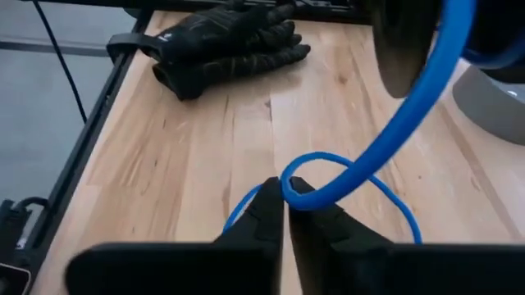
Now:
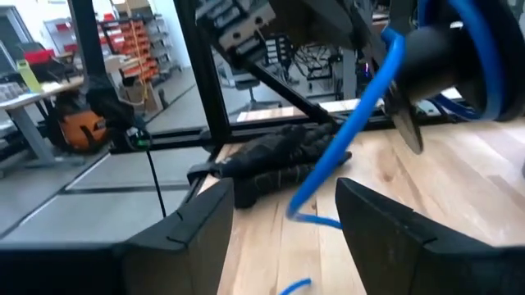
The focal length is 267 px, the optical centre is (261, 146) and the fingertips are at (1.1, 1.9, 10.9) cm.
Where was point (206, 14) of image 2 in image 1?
out of view
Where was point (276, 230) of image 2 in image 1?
[228, 128]
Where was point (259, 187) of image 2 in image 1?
[208, 76]
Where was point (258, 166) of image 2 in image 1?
[208, 50]
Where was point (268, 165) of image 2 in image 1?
[220, 49]
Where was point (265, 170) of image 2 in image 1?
[216, 56]
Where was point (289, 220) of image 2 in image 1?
[240, 118]
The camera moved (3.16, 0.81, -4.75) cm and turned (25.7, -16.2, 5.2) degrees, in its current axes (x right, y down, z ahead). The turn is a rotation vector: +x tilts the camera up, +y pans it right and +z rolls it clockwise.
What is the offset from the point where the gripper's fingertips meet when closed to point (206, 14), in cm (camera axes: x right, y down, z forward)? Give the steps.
In image 1: out of view, so can't triangulate
Estimated depth ~ 19.7 cm
Right of the camera = (x - centre x) * depth / focal length = (206 - 261) * 19.7 / 267 = -4.1 cm
Down from the camera = (y - centre y) * depth / focal length = (14 - 146) * 19.7 / 267 = -9.7 cm
Offset = (right, down, depth) - fingertips = (-4.1, -9.7, 19.7) - (1.1, 1.9, 10.9) = (-5.2, -11.6, 8.8) cm
Between the fingers? no
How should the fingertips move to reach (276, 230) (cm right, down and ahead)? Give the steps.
In image 1: (228, 128)
Lens distortion: small
Corrected for the turn = (228, 128) rotated by (-25.7, 16.2, -5.2) degrees = (310, 254)
Disparity in x = 310 - 276 = 34 px
Pixels from centre = 310 - 261 = 49 px
Depth = (focal length * move right - pixels from centre * move ahead) / disparity = (267 * 3.16 - 49 * (-4.75)) / 34 = (843.72 - (-232.75)) / 34 = 1076.47 / 34 = 31.7 cm
Right of the camera = (x - centre x) * depth / focal length = (276 - 261) * 31.7 / 267 = 1.8 cm
Down from the camera = (y - centre y) * depth / focal length = (230 - 146) * 31.7 / 267 = 10.0 cm
Offset = (right, down, depth) - fingertips = (1.8, 10.0, 31.7) - (1.1, 1.9, 10.9) = (0.7, 8.1, 20.8) cm
Between the fingers? no
